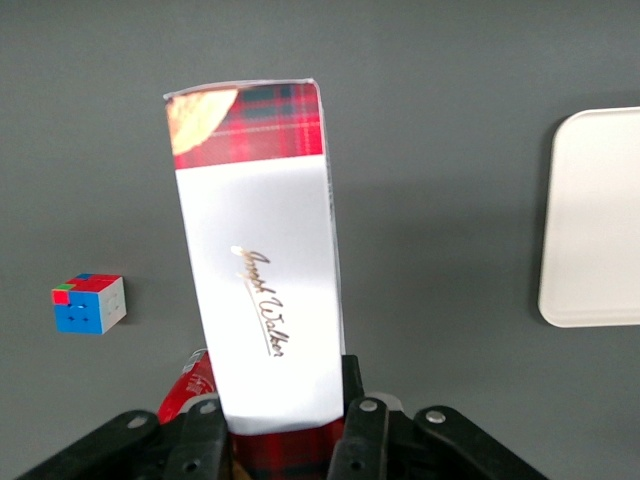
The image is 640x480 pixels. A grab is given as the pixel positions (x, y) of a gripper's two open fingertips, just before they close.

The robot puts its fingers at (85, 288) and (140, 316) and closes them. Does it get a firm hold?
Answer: No

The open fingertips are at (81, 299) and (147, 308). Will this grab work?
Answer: No

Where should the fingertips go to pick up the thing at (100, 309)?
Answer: [[71, 272], [115, 328]]

